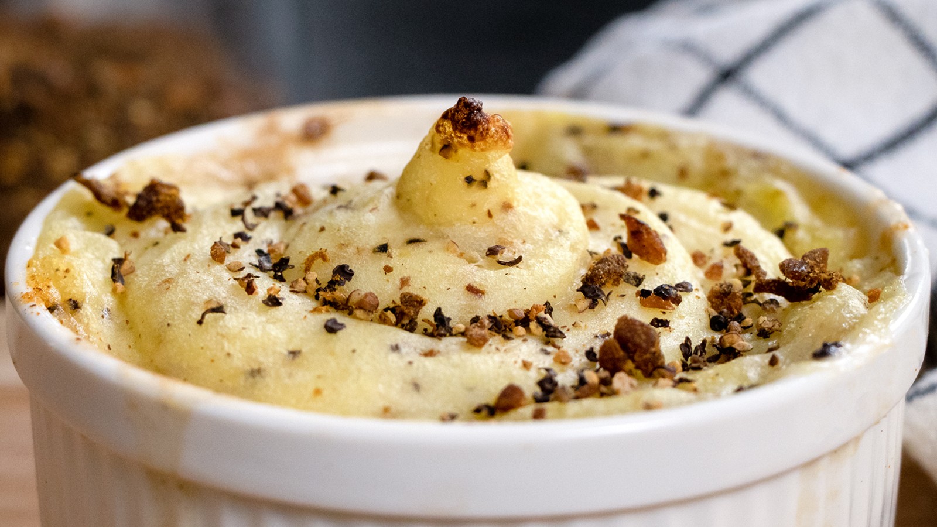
Say the depth of the mashed potato. Answer in a sentence.
In this image, the depth of the mashed potato is roughly 14.7 centimeters.
real length of the mashed potato? Answer in a sentence.
Physically, the mashed potato is about 8.5 centimeters in length.
